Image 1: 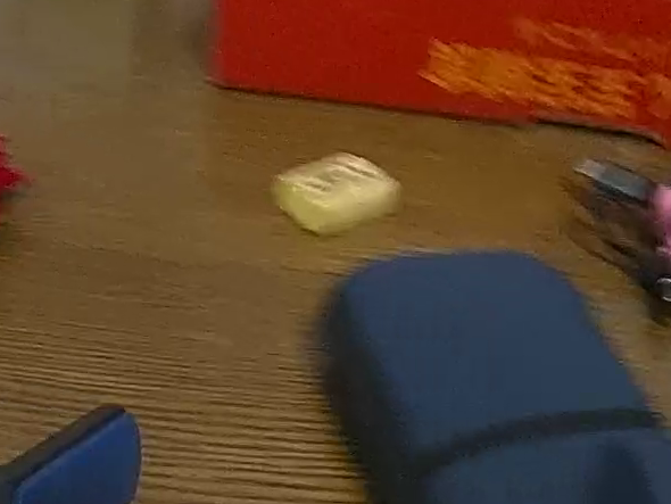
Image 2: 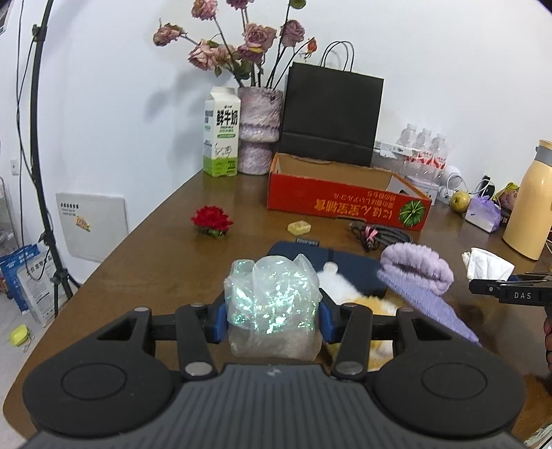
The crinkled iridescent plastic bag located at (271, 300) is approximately 4.4 centimetres in width.
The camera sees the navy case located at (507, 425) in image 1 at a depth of 17.7 centimetres.
